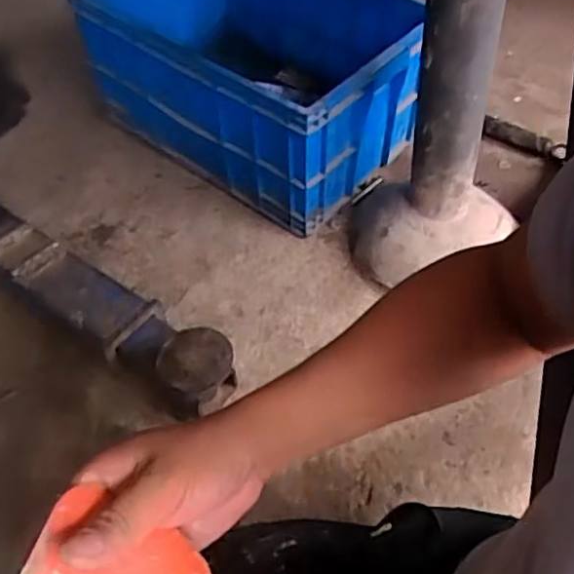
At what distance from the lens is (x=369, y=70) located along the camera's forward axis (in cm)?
102.7

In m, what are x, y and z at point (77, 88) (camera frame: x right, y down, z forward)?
(-0.472, -0.452, 1.492)

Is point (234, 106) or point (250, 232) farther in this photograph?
point (250, 232)

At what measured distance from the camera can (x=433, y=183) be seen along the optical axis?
1.019 meters

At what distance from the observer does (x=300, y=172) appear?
1.075 m

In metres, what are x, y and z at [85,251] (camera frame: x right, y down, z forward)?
(-0.352, -0.063, 1.175)

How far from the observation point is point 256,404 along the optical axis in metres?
0.411

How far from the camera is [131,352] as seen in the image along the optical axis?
974mm

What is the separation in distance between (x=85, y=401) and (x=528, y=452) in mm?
658

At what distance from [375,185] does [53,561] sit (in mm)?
998

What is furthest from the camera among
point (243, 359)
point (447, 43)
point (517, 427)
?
point (243, 359)

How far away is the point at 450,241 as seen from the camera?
1076mm

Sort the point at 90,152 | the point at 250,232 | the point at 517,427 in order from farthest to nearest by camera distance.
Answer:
the point at 90,152 → the point at 250,232 → the point at 517,427

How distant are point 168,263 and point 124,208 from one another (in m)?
0.163

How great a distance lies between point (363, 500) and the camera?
887mm

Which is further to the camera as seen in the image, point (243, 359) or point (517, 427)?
point (243, 359)

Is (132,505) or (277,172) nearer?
(132,505)

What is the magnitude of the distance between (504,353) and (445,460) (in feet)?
1.668

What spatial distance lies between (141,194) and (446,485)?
764 mm

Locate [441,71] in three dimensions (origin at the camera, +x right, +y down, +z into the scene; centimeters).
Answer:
(21.2, -29.6, 86.2)

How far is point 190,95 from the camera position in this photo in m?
1.111

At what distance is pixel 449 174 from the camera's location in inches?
39.46

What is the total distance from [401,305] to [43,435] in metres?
0.724
